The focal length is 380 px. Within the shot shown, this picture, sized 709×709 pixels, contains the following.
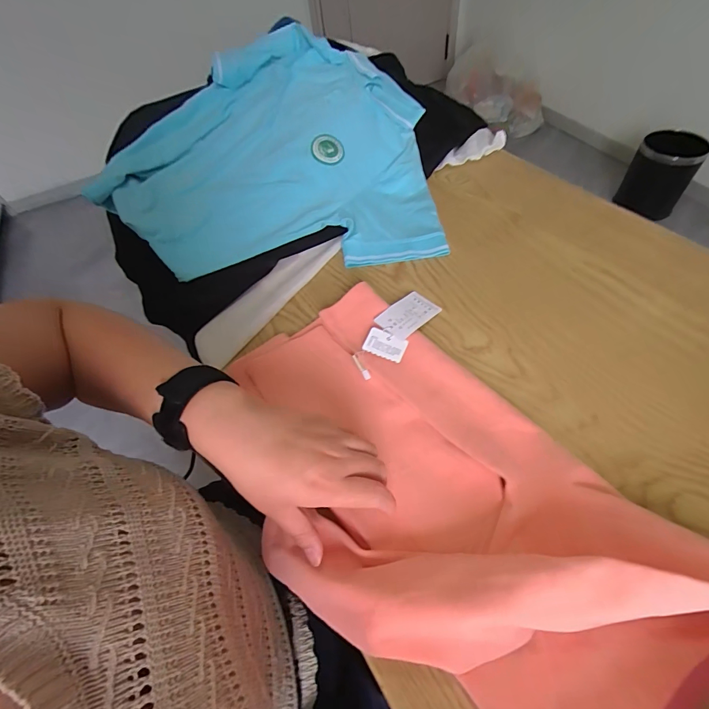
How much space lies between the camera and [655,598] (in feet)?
0.765

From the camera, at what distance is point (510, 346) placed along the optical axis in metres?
0.428

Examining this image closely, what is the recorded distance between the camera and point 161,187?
1.937ft

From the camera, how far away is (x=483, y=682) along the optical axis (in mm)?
257

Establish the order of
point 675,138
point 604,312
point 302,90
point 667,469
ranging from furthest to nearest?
point 675,138 → point 302,90 → point 604,312 → point 667,469

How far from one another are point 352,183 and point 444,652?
574 mm

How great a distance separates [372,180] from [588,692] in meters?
0.620

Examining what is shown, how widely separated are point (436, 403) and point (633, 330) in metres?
0.256

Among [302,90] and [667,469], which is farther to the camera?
[302,90]

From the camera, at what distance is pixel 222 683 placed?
0.651ft

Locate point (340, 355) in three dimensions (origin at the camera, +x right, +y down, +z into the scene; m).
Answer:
(-0.016, 0.002, 0.430)

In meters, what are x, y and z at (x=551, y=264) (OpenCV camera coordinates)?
(0.258, -0.117, 0.495)

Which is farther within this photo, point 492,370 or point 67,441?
point 492,370

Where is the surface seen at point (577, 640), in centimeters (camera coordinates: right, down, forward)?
(15.9, 20.4, 27.0)

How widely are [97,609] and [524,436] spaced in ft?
1.071

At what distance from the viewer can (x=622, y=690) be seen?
0.256 m

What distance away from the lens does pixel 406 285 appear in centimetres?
49.5

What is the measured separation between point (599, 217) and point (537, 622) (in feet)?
1.616

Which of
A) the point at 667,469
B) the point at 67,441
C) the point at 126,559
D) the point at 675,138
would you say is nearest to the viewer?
the point at 126,559

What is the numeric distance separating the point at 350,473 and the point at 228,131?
0.616 metres

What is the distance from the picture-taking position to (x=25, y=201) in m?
1.980

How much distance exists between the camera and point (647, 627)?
0.271 meters
